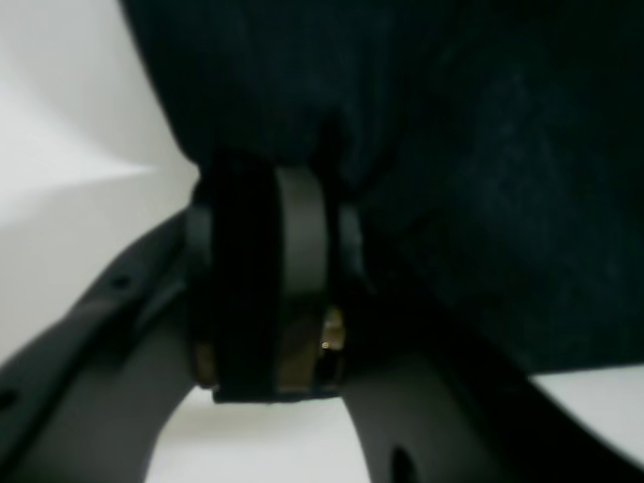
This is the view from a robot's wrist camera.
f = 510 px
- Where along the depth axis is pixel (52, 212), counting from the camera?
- About 118 millimetres
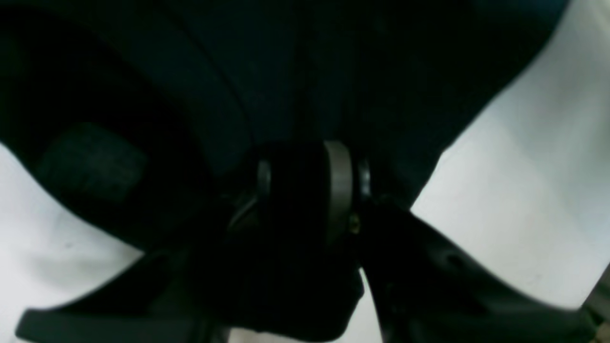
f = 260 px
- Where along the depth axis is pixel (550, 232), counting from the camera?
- About 136 millimetres
